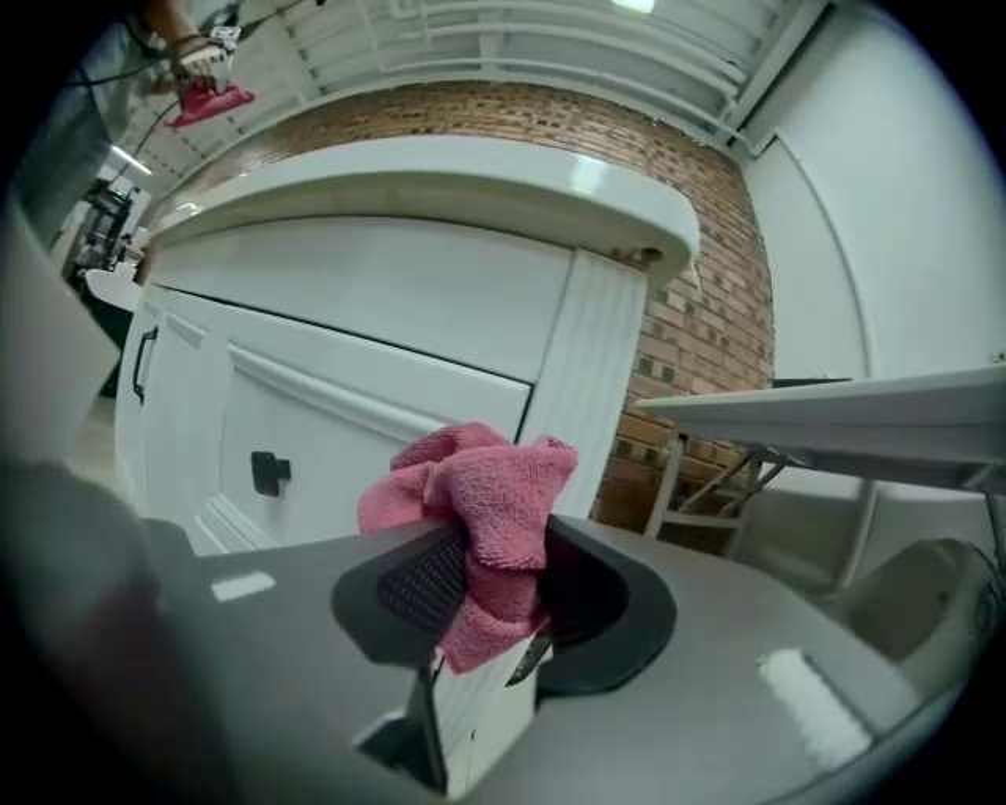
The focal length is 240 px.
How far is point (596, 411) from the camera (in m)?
0.124
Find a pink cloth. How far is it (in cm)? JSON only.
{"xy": [481, 518], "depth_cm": 8.3}
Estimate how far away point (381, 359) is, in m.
0.128
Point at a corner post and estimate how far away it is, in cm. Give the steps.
Pixel: (577, 393)
Opposite edges: (539, 372), (624, 397)
Span in the image = √((624 - 539)² + (397 - 372)²) = 89 px
True span ≈ 5.0 cm
Depth = focal length · true span / span in the image = 240 · 5.0 / 89 = 13.5 cm
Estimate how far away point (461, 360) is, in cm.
13.1
